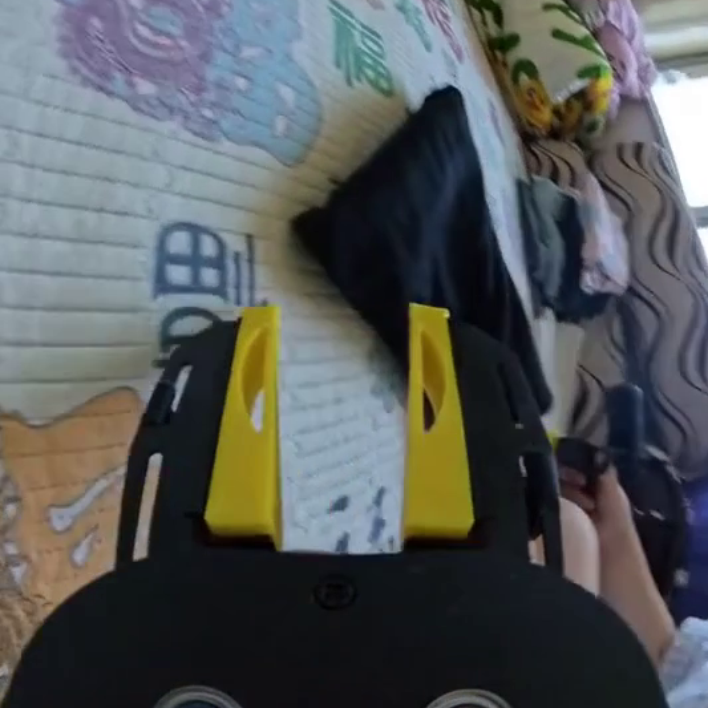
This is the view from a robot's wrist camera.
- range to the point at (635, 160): 807 mm
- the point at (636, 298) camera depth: 820 mm
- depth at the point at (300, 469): 192 mm
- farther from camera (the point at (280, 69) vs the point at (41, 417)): the point at (280, 69)
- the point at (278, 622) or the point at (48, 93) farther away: the point at (48, 93)
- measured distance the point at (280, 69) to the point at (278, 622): 253 mm
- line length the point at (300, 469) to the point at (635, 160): 1213 mm
